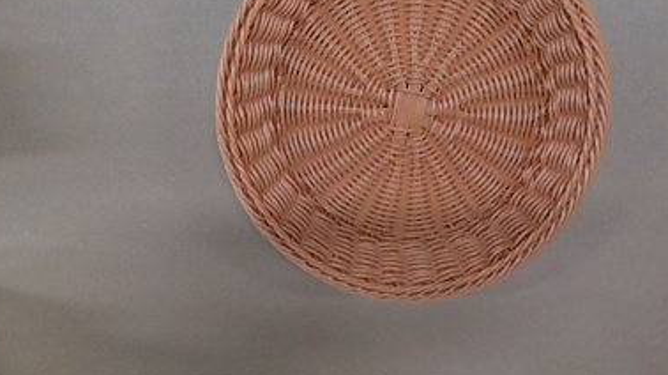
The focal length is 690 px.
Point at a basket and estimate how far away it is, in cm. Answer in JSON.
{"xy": [414, 84], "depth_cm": 54.2}
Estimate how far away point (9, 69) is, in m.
0.553
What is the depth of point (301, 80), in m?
0.544
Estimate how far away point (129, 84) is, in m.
0.556
